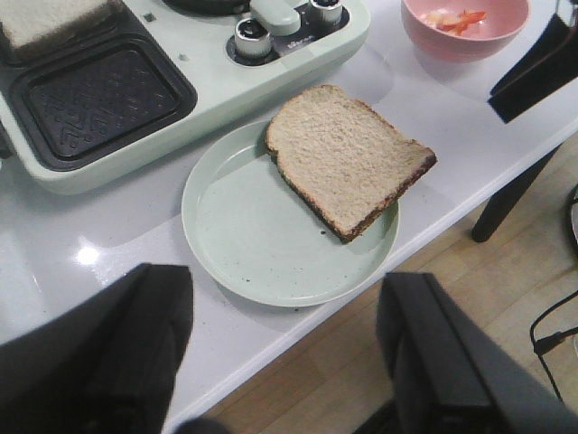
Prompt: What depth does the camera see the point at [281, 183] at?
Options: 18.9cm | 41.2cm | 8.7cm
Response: 41.2cm

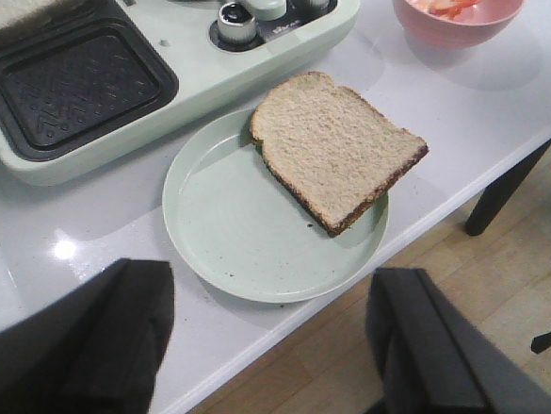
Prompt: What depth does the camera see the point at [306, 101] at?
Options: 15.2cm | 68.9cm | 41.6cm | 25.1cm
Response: 41.6cm

